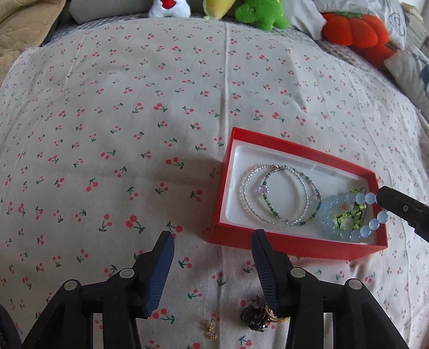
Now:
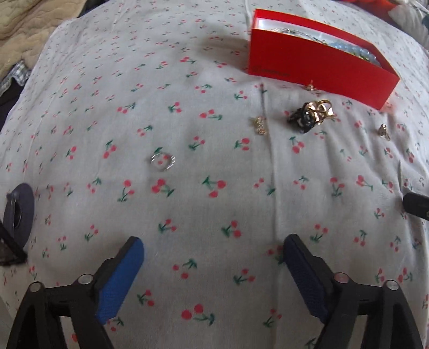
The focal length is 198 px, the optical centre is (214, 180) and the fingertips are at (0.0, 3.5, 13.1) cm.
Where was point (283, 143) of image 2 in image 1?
[231, 344]
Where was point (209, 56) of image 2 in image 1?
[161, 211]
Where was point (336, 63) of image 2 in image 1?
[311, 245]
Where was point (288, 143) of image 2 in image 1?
[236, 345]
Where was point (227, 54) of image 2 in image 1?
[186, 201]
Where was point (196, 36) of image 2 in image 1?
[150, 152]
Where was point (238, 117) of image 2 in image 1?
[191, 318]
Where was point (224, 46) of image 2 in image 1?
[183, 181]
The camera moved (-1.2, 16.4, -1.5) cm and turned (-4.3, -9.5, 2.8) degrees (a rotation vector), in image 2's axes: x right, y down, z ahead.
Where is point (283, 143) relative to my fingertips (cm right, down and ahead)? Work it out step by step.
Same point in image 1: (231, 344)
Lens distortion: too large to triangulate
Depth by eye ~ 15.0 cm
Right of the camera ~ 5.5 cm
Down from the camera ~ -3.0 cm
From the fingertips = (right, down, depth) - fingertips = (5.5, -3.0, 15.0) - (0.0, 3.5, 13.1) = (5.5, -6.5, 1.9) cm
Between the fingers? no
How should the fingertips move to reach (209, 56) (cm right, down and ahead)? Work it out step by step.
Same point in image 1: (161, 211)
Lens distortion: too large to triangulate
Depth by eye ~ 20.3 cm
Right of the camera ~ -0.7 cm
Down from the camera ~ -14.7 cm
From the fingertips = (right, down, depth) - fingertips = (-0.7, -14.7, 20.3) - (0.0, 3.5, 13.1) = (-0.7, -18.2, 7.2) cm
Between the fingers? no
